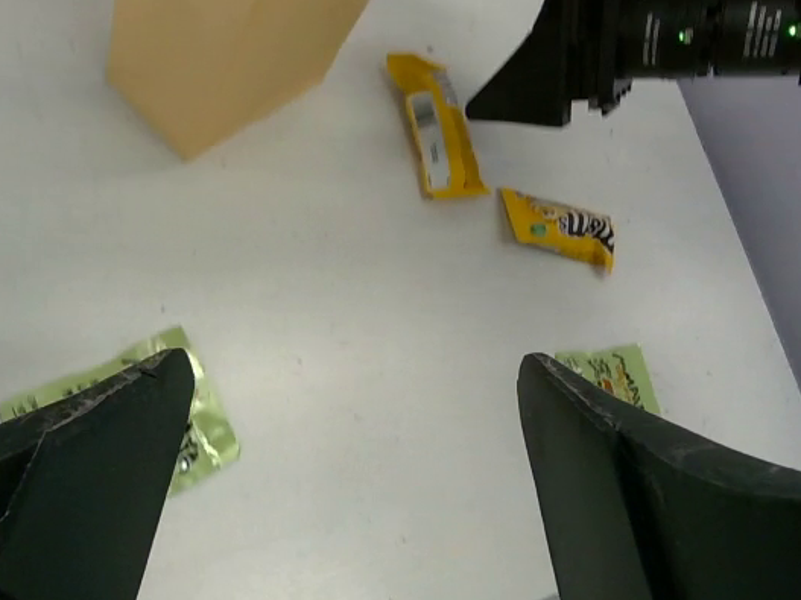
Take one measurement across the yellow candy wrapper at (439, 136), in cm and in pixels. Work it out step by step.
True size ≈ 13.2 cm
Endpoints: (417, 57), (457, 196)
Size in the image = √((457 − 417)² + (196 − 57)²) = 145 px
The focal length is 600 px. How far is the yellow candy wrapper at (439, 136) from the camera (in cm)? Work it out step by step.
Distance from the camera = focal length × true size ÷ size in the image = 600 × 13.2 ÷ 145 = 54.6 cm
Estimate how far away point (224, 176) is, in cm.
42.6
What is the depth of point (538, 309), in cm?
52.2
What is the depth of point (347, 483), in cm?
39.5
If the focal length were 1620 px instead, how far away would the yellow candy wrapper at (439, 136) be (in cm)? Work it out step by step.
Distance from the camera = focal length × true size ÷ size in the image = 1620 × 13.2 ÷ 145 = 147.5 cm
